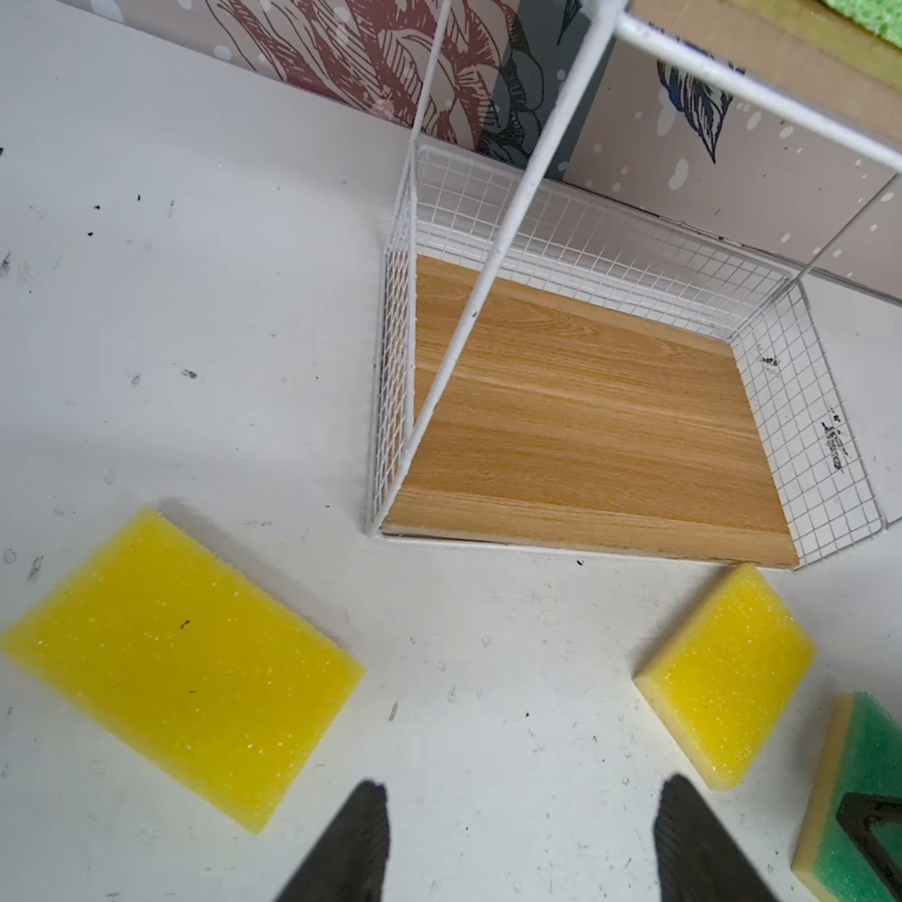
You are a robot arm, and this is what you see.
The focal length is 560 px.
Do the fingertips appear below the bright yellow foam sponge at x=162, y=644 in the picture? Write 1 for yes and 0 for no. 1.
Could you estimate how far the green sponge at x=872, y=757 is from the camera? ~33.5cm.
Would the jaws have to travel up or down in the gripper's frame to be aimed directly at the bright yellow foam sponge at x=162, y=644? Down.
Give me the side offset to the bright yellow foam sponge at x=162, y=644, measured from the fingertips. Left 13.7cm.
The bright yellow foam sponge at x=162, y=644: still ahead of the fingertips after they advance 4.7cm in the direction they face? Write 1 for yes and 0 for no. 1
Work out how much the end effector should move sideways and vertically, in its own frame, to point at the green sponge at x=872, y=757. Right 21.5cm, down 20.1cm.
